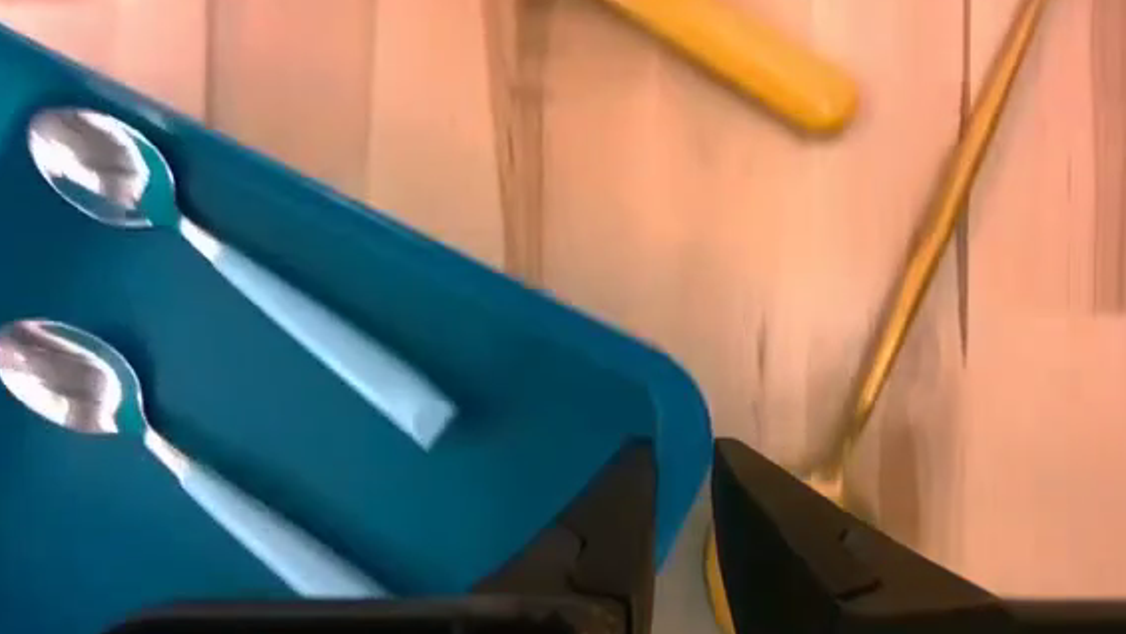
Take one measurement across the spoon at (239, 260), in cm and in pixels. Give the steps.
Actual size ≈ 15.4 cm
Edges: (35, 119), (453, 408)
Size in the image = √((453 - 35)² + (408 - 119)²) = 508 px
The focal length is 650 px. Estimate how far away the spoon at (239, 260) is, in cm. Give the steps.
Distance from the camera = focal length · actual size / size in the image = 650 · 15.4 / 508 = 19.7 cm
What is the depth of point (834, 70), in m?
0.18
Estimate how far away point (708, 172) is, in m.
0.19
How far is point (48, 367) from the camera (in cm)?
19.5
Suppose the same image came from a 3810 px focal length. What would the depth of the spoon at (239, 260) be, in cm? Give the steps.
Distance from the camera = focal length · actual size / size in the image = 3810 · 15.4 / 508 = 115.5 cm
